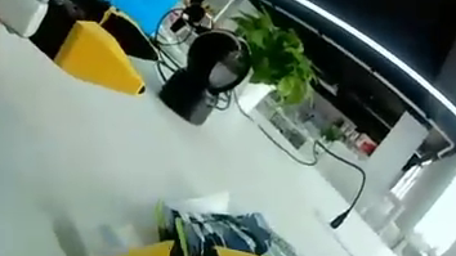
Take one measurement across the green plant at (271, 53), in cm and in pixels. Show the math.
Physical size ≈ 34.0 cm
Edges: (250, 13), (299, 104)
Size in the image = √((299 − 250)² + (104 − 13)²) = 103 px
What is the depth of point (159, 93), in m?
0.399
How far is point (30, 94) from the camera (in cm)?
17.2
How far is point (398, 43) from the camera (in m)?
3.010
